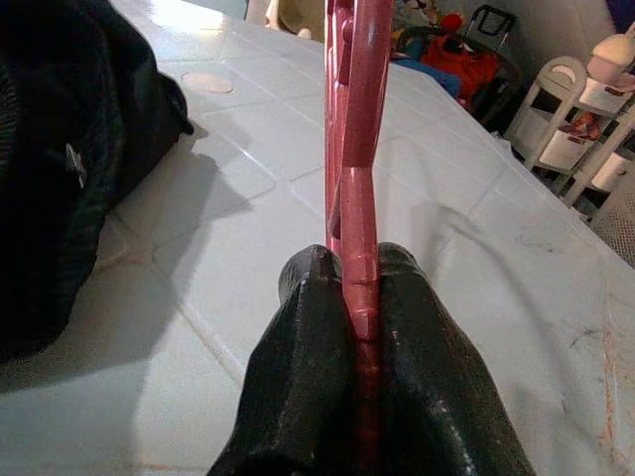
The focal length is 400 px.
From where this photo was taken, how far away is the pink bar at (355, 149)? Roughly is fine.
Depth: 8 centimeters.
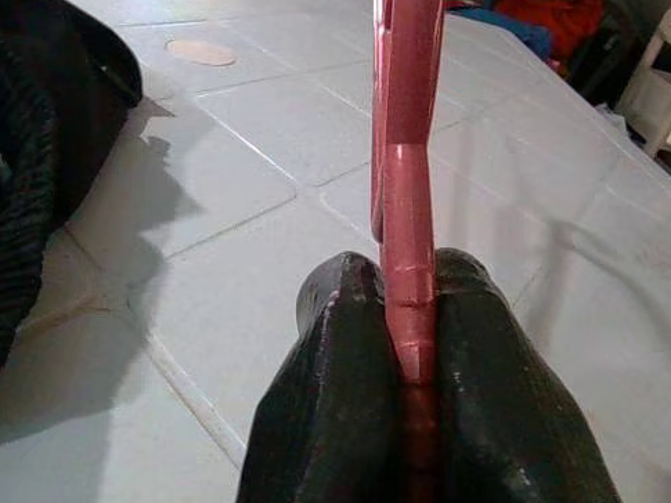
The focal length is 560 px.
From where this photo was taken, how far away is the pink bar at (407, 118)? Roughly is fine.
Depth: 8 centimeters.
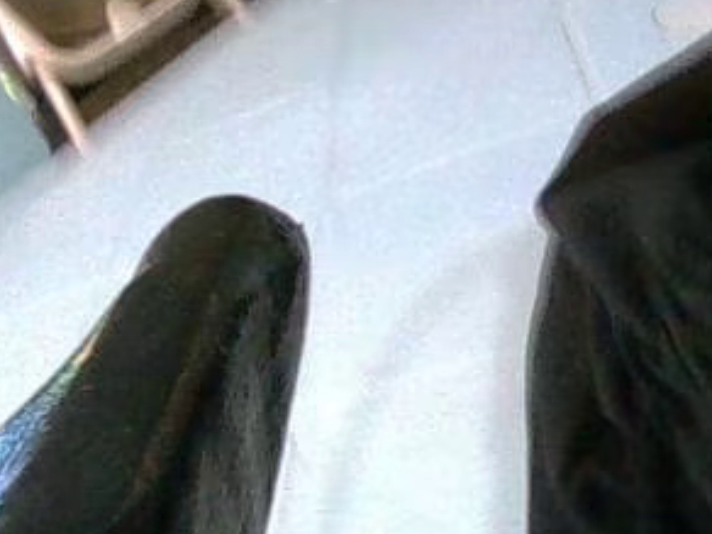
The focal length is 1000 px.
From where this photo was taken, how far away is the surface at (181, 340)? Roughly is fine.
Depth: 8 centimeters.
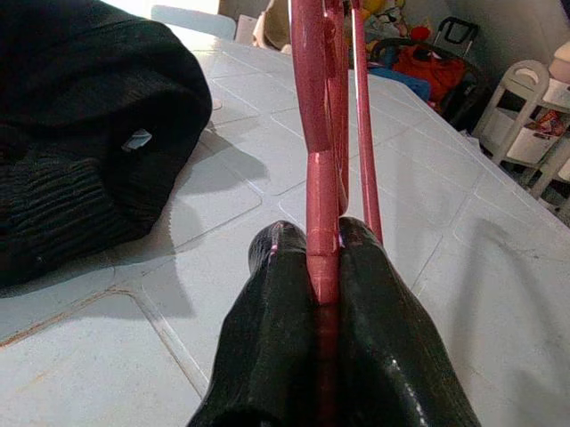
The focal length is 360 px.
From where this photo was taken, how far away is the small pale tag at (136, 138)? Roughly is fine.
Depth: 23 centimeters.
